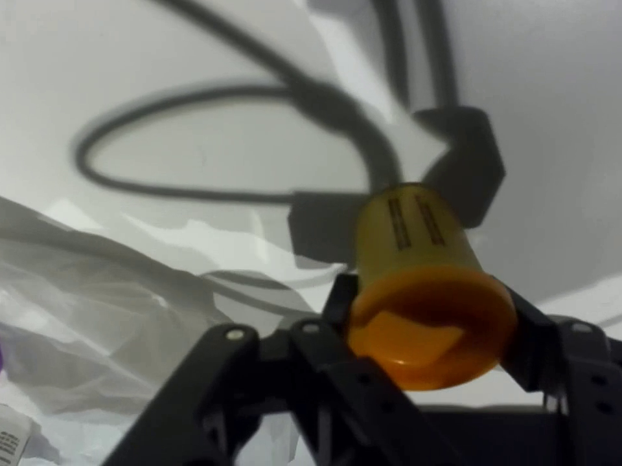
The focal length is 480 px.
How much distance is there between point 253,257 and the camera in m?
0.203

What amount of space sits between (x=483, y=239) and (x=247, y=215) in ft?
0.318

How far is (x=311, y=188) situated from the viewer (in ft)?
0.585

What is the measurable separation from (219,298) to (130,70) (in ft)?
0.353

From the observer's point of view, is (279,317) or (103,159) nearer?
(103,159)

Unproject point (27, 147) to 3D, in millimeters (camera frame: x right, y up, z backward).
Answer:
(-98, 30, -170)

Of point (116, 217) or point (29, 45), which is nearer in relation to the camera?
point (29, 45)

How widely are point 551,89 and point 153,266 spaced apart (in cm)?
16.6

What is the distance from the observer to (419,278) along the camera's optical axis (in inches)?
5.07

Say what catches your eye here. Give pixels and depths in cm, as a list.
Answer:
- yellow cup (411, 233): 14.8 cm

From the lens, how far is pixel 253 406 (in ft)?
0.378

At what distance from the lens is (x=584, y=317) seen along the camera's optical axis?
0.225m

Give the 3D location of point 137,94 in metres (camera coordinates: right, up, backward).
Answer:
(-0.056, 0.045, -0.156)

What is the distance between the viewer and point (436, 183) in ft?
0.575

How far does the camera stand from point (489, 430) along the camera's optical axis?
0.089 metres

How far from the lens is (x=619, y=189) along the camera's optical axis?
6.91 inches

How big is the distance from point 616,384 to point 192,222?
150 mm

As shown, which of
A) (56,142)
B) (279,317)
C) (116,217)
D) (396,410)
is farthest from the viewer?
(279,317)
